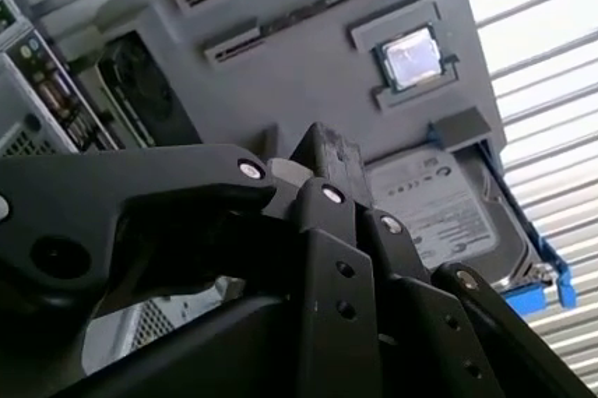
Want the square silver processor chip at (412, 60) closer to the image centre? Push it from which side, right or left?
right
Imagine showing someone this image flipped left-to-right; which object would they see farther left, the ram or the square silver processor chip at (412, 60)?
the square silver processor chip
